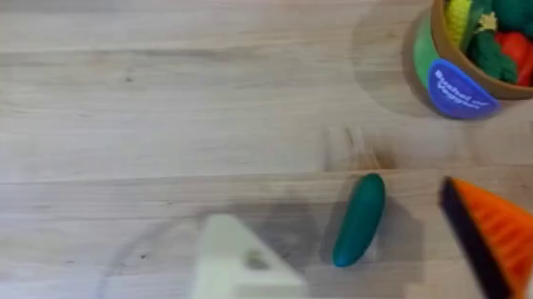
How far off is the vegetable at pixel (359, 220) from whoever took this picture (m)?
0.311

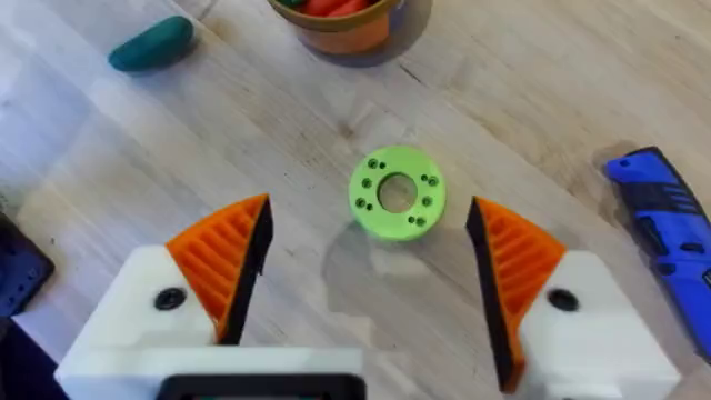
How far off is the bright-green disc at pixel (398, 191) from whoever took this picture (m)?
0.389

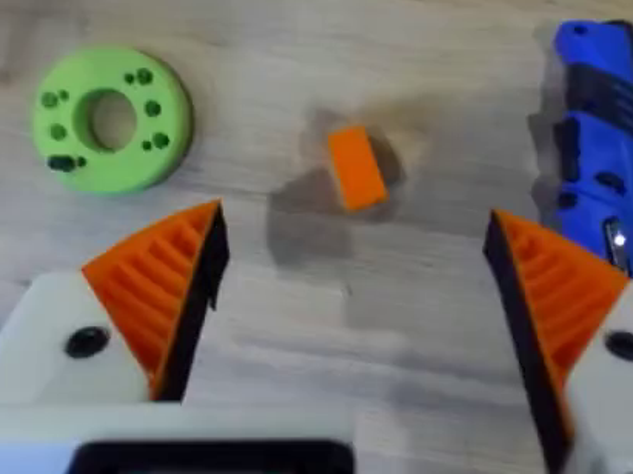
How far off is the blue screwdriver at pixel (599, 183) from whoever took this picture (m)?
0.308

